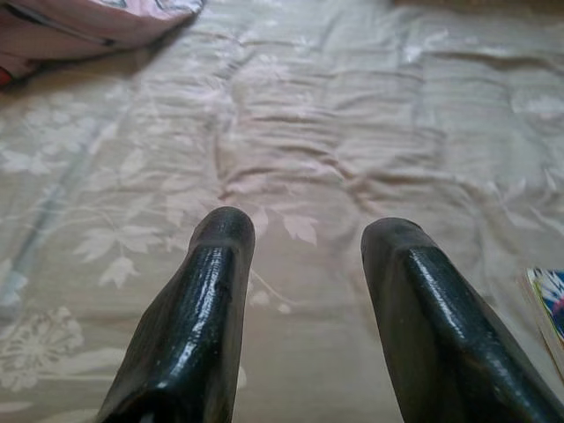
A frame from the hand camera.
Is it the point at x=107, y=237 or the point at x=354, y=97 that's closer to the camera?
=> point at x=107, y=237
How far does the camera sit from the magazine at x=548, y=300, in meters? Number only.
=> 0.309
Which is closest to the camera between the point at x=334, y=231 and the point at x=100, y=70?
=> point at x=334, y=231
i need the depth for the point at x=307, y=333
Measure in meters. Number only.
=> 0.282
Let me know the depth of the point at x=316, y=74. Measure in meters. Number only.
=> 0.533
